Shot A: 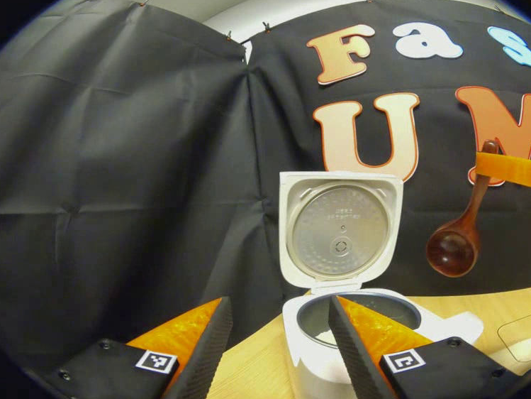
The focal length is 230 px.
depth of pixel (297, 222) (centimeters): 40.5
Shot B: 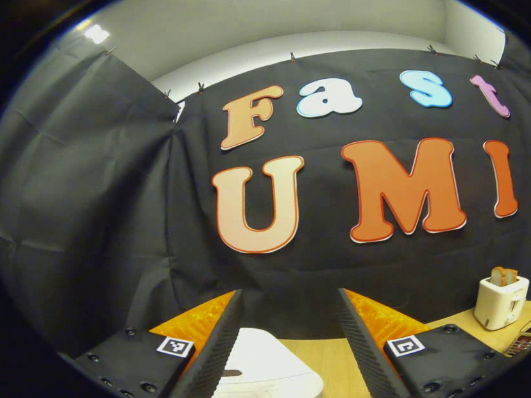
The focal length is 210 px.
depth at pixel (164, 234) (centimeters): 61.0
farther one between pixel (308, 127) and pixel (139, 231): pixel (139, 231)
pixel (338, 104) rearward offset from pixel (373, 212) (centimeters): 10.3
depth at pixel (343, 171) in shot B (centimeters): 38.3
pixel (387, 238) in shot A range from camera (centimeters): 41.0
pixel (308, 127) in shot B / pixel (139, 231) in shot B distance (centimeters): 60.0
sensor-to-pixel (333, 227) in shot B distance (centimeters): 37.3
